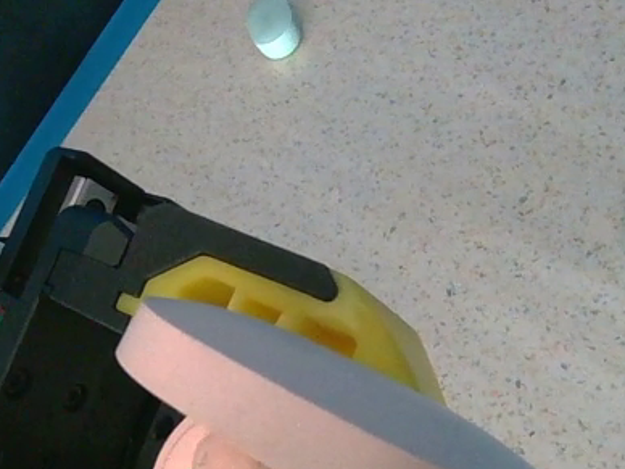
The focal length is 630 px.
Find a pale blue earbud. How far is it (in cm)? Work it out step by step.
Pixel: (273, 24)
Edge pixels: (249, 34), (297, 18)
Apparent span = √((297 − 249)² + (34 − 18)²) = 51 px
Real span ≈ 4.3 cm
Depth = focal length × real span ÷ apparent span = 630 × 4.3 ÷ 51 = 53.1 cm
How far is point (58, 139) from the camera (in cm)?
68.7
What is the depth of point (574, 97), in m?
0.398
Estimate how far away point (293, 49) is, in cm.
53.4
